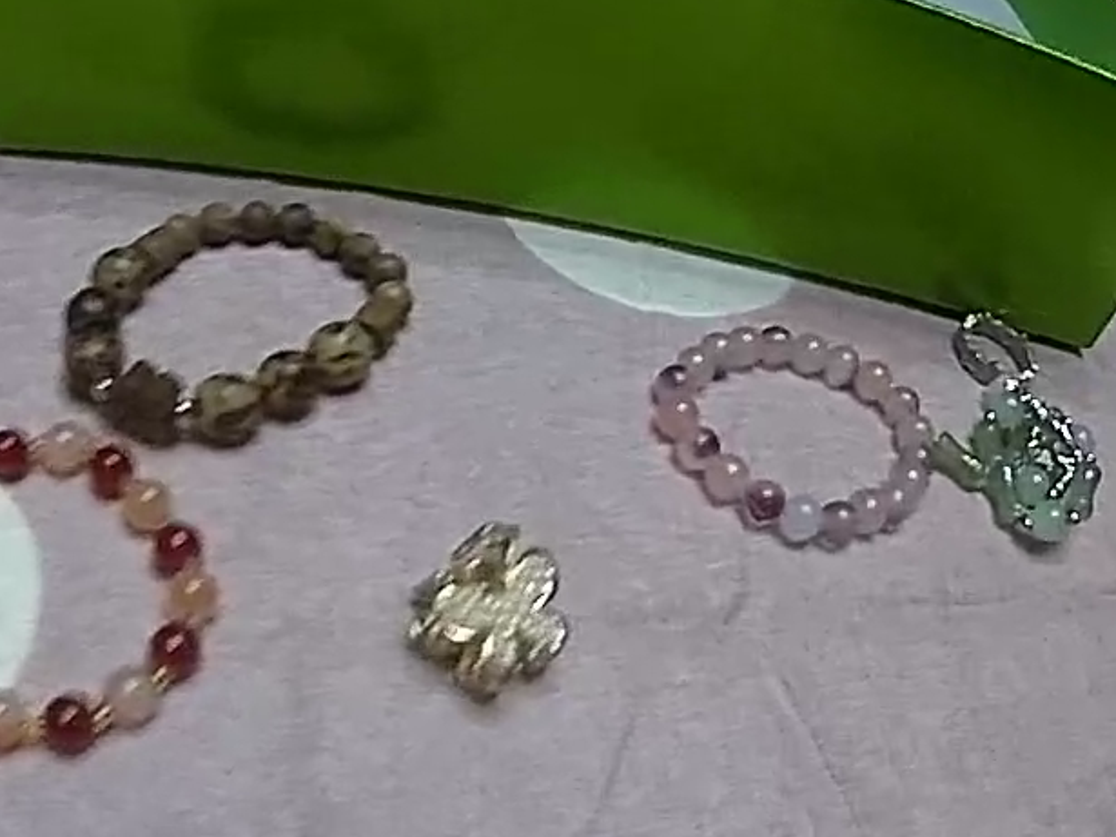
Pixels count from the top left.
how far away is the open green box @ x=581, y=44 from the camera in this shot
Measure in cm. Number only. 19.6
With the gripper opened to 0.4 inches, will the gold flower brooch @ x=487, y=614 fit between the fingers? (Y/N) N.
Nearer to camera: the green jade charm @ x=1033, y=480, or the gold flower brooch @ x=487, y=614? gold flower brooch
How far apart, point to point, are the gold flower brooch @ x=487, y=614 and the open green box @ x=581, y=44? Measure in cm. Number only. 11.5
